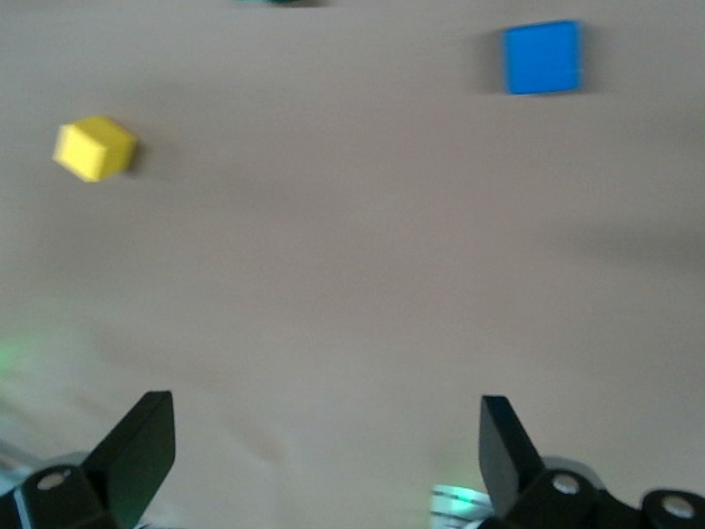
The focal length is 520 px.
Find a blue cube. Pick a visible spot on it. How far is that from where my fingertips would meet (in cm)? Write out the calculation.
Where the fingertips would meet: at (333, 406), depth ≈ 16.4 cm
Blue cube: at (541, 58), depth ≈ 39.2 cm
Forward = object depth − fingertip depth = 39.2 − 16.4 = 22.8 cm
Right of the fingertips ≈ 14.2 cm
Down from the fingertips ≈ -17.9 cm
Distance = √(forward² + right² + down²) = √(22.8² + 14.2² + (-17.9)²) = 32.3 cm
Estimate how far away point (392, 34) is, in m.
0.462
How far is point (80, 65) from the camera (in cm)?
57.6
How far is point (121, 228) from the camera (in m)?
0.653
